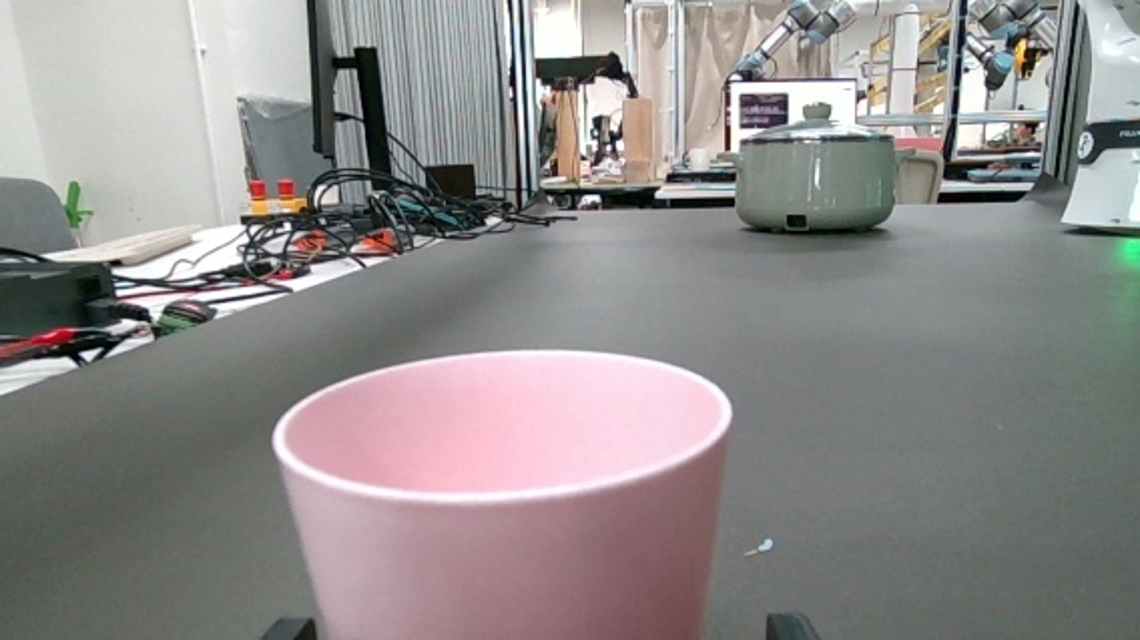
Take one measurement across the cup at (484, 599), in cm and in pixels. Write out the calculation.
Actual size ≈ 5.8 cm
Endpoints: (318, 599), (703, 599)
Size in the image = 703 - 318 = 385 px
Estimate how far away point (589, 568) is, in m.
0.101
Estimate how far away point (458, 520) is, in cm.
9.5
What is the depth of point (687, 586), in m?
0.116
